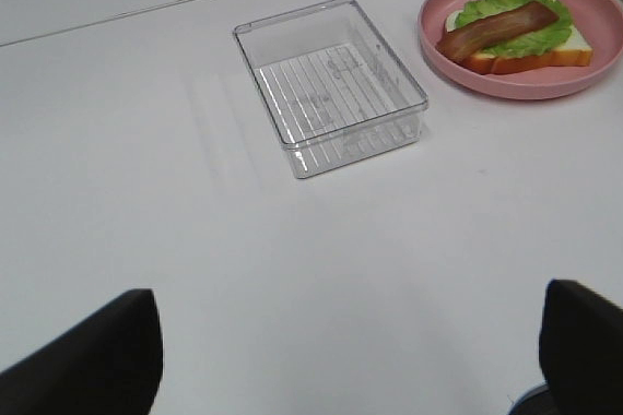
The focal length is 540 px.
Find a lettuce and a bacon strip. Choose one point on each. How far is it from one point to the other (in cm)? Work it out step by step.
Lettuce: at (494, 1), depth ≈ 58.8 cm
Bacon strip: at (492, 30), depth ≈ 54.9 cm
Offset across the image ≈ 4.3 cm
Depth offset = 58.8 − 54.9 = 3.9 cm
Straight-line distance = √(offset across the image² + depth offset²) = √(4.3² + 3.9²) = 5.8 cm
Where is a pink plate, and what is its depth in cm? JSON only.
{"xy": [598, 15], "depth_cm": 57.9}
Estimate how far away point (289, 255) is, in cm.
42.6
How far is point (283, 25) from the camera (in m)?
0.567
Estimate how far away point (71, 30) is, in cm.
65.6
